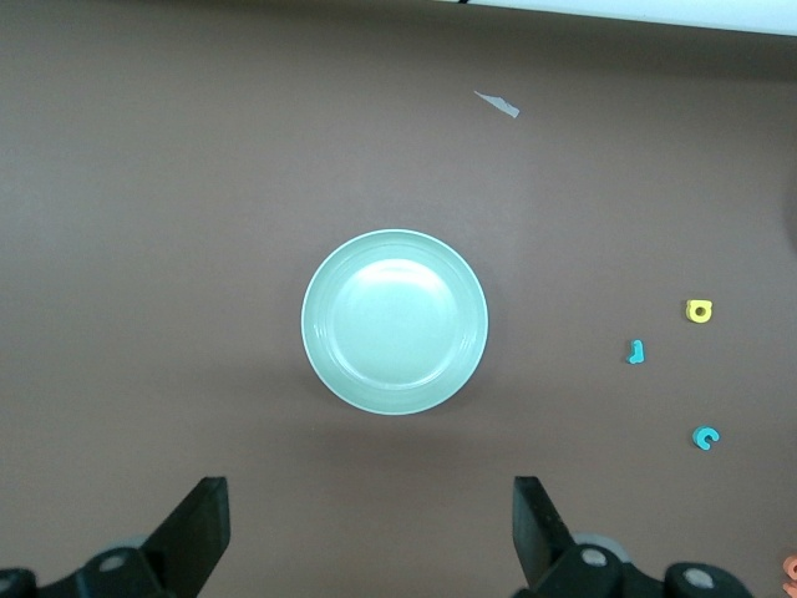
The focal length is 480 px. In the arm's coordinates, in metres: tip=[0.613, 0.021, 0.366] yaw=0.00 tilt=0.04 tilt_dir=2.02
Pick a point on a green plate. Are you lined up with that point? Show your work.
Green plate: pixel (394, 310)
Spot straight below the gripper: (398, 342)
Gap right in the picture ≈ -0.005 m
Gap up in the picture ≈ 0.035 m
Picture right, in the arm's axes = (cos(yaw), sin(yaw)) = (cos(0.00), sin(0.00)) = (1.000, 0.000)
Picture up, in the arm's axes = (-sin(yaw), cos(yaw)) = (0.000, 1.000)
Move = gap right × picture right + gap up × picture up = -0.005 × (1.000, 0.000) + 0.035 × (0.000, 1.000) = (-0.005, 0.035) m
Target = tip + move = (0.613, 0.021) + (-0.005, 0.035) = (0.608, 0.056) m
Distance to move = √((-0.005)² + 0.035²) = 0.035 m
Lined up (within 0.02 m)? 0.035 ≥ 0.02, so no
